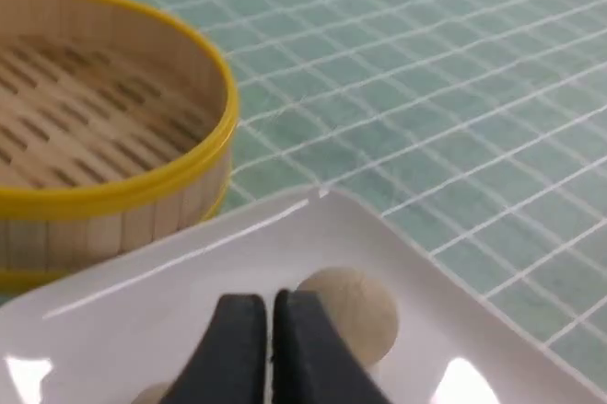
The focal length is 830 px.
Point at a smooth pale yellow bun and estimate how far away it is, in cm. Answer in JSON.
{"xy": [355, 297], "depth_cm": 38.4}
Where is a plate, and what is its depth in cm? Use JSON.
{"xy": [92, 339], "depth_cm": 38.5}
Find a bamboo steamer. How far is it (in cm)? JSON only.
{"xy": [31, 102], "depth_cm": 49.7}
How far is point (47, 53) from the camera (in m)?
0.545
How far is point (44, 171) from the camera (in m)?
0.448
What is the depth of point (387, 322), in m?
0.395
